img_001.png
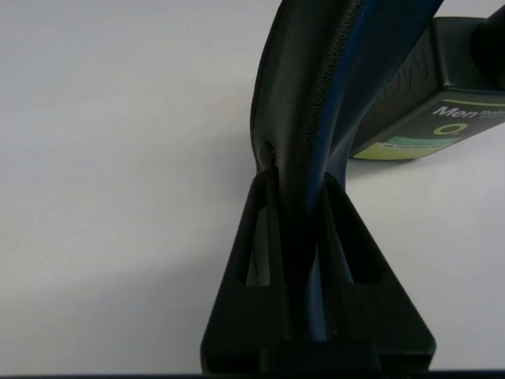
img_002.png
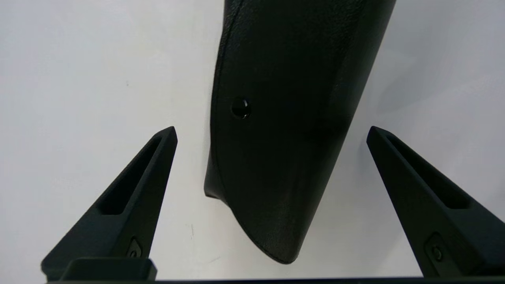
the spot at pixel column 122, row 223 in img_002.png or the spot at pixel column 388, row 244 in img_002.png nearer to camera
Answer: Between the spot at pixel column 122, row 223 in img_002.png and the spot at pixel column 388, row 244 in img_002.png, the lens is nearest to the spot at pixel column 122, row 223 in img_002.png.
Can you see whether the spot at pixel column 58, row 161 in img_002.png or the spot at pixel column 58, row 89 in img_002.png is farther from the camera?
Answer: Between the spot at pixel column 58, row 161 in img_002.png and the spot at pixel column 58, row 89 in img_002.png, the object deeper in the scene is the spot at pixel column 58, row 161 in img_002.png.
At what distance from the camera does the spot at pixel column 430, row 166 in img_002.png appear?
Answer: The picture puts the spot at pixel column 430, row 166 in img_002.png at a depth of 3.5 in.
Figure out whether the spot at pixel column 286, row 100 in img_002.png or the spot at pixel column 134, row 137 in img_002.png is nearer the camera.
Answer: From the camera's viewpoint, the closer of the spot at pixel column 134, row 137 in img_002.png and the spot at pixel column 286, row 100 in img_002.png is the spot at pixel column 286, row 100 in img_002.png.
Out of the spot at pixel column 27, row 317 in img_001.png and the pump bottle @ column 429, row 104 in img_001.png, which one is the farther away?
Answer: Seen from the camera, of the spot at pixel column 27, row 317 in img_001.png and the pump bottle @ column 429, row 104 in img_001.png the further one is the spot at pixel column 27, row 317 in img_001.png.
